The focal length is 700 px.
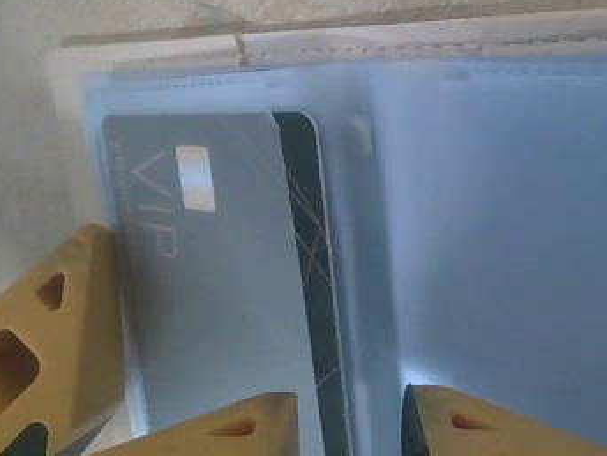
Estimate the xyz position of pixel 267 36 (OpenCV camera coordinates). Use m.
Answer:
(-0.006, -0.030, 0.108)

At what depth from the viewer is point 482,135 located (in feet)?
0.274

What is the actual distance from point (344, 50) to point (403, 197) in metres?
0.023

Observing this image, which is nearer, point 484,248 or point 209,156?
point 484,248

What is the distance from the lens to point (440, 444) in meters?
0.076

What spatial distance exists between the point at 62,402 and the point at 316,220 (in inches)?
2.10

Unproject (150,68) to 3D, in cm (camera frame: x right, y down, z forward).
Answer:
(-2.8, -3.0, 13.0)

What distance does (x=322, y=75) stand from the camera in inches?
3.91

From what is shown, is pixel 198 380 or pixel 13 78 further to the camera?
pixel 13 78

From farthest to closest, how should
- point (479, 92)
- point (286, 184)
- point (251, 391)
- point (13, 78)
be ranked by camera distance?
1. point (13, 78)
2. point (251, 391)
3. point (286, 184)
4. point (479, 92)

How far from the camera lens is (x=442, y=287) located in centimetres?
9.7

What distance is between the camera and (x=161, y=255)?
0.425ft

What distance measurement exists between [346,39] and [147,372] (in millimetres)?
81

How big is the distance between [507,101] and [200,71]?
58 millimetres

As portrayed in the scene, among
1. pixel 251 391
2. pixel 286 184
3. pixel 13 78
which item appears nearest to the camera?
pixel 286 184

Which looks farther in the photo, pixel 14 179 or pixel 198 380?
pixel 14 179

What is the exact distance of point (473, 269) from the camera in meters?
0.092

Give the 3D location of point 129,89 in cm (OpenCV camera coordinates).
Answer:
(-3.3, -2.6, 13.2)

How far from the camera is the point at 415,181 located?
92mm

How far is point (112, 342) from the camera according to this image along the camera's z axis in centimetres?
13.7

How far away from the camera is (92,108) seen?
14.2 centimetres

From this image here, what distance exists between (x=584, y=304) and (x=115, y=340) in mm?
89
